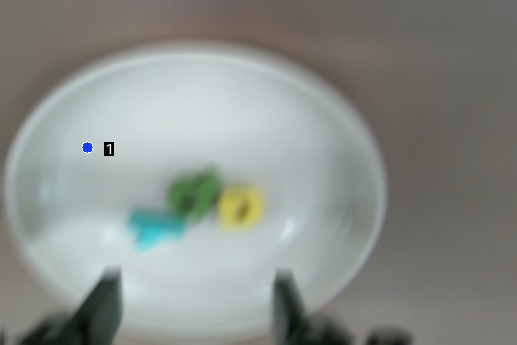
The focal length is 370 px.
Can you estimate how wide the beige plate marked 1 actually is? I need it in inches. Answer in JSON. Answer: {"value_in": 7.7}
